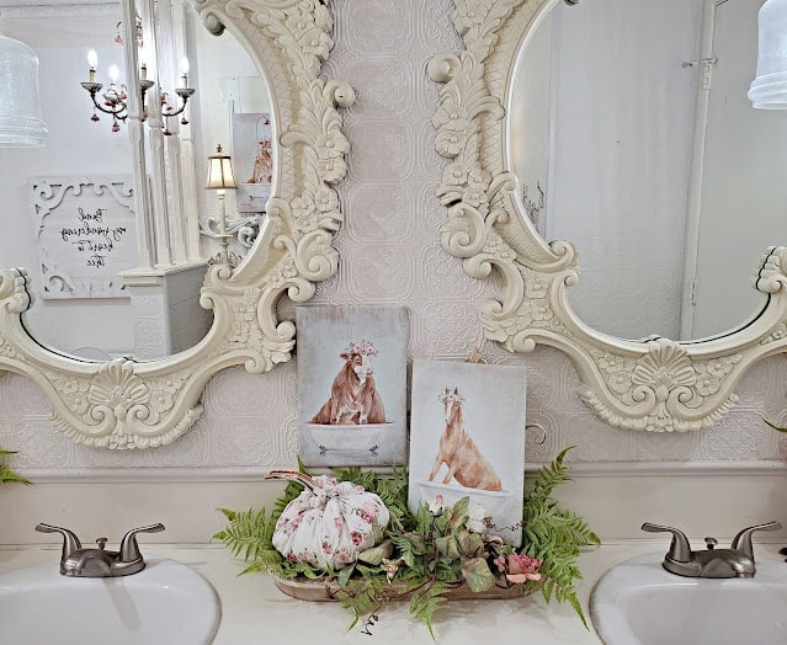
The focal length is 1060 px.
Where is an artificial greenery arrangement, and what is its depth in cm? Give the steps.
Location: (431, 548)
Opposite edges: (213, 537), (597, 544)
Apparent span = sqrt((597 - 213)^2 + (544 - 537)^2) = 384 px
Physical span: about 66.3 cm
Depth = focal length * physical span / apparent span = 1060 * 66.3 / 384 = 183.0 cm
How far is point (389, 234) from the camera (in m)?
1.940
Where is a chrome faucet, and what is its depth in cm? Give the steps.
Location: (100, 555)
Opposite edges: (36, 529), (141, 554)
Apparent span = sqrt((141 - 36)^2 + (554 - 529)^2) = 108 px
Physical span: about 19.3 cm
Depth = focal length * physical span / apparent span = 1060 * 19.3 / 108 = 189.4 cm
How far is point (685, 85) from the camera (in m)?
1.916
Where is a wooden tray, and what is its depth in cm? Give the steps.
Location: (330, 591)
Opposite edges: (276, 586), (522, 596)
Apparent span = sqrt((522 - 276)^2 + (596 - 586)^2) = 246 px
Physical span: about 42.4 cm
Depth = focal length * physical span / apparent span = 1060 * 42.4 / 246 = 182.7 cm
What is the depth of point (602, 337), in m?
1.946
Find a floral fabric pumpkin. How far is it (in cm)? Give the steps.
Location: (328, 522)
Opposite edges: (276, 526), (389, 517)
Apparent span = sqrt((389 - 276)^2 + (526 - 517)^2) = 113 px
Physical span: about 19.6 cm
Depth = focal length * physical span / apparent span = 1060 * 19.6 / 113 = 183.9 cm
